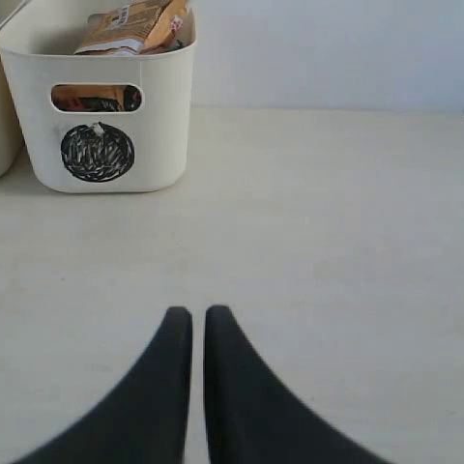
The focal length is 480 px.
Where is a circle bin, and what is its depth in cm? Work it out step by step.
Pixel: (159, 116)
Edge pixels: (13, 96), (190, 96)
Apparent span = 190 - 13 = 177 px
Real span ≈ 15.8 cm
Depth = focal length * real span / apparent span = 480 * 15.8 / 177 = 42.8 cm
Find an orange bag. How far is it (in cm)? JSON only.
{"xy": [133, 23], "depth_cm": 49.3}
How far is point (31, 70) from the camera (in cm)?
39.2
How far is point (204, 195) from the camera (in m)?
0.490
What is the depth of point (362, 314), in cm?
36.1
